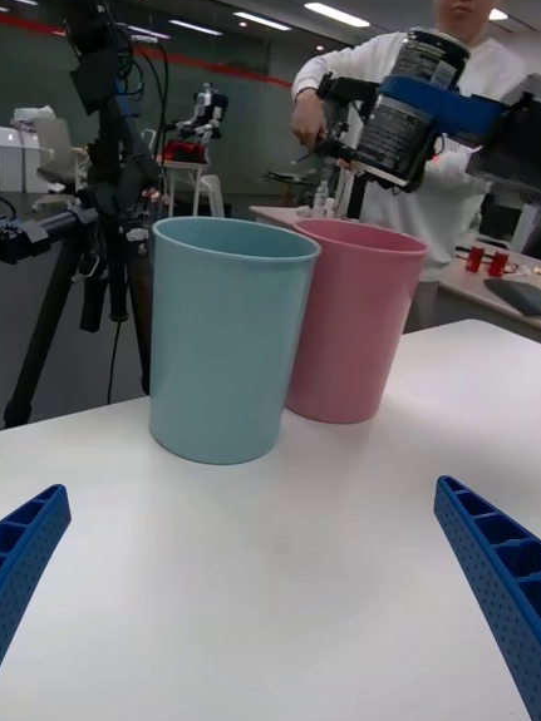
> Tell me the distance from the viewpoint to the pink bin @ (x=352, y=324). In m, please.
0.535 metres.
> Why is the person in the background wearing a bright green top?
The top is white, not green.
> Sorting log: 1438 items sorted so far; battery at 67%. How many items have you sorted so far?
1438 items.
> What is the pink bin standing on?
A white table.
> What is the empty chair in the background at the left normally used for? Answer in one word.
Sitting
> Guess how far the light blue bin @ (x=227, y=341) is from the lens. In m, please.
0.421 metres.
